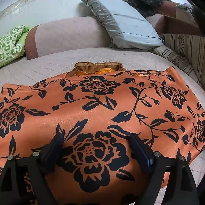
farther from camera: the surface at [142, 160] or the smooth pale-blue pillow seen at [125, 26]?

The smooth pale-blue pillow seen at [125, 26].

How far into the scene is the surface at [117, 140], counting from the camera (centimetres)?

10.0 centimetres.

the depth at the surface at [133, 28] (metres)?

0.353 metres.

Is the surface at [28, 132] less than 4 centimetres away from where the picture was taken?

No.

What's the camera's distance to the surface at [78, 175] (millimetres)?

68 millimetres.

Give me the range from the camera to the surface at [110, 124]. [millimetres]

116 millimetres.

